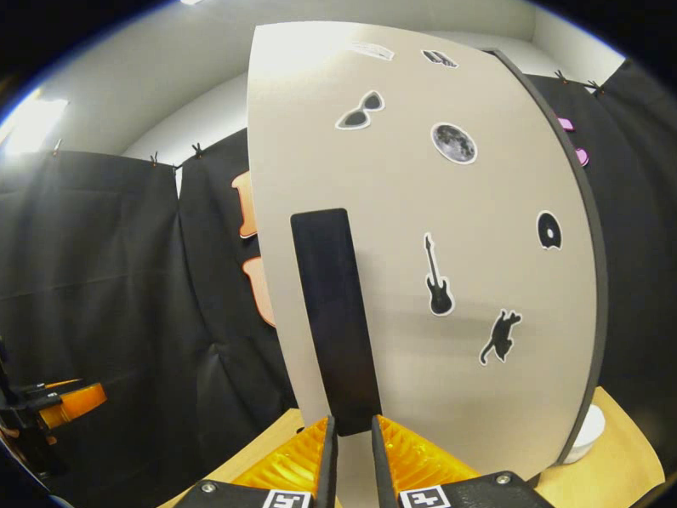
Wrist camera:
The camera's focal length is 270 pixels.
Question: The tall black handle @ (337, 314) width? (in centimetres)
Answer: Just about 2.6 cm.

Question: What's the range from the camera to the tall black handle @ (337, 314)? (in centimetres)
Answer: It's about 12.8 cm away.

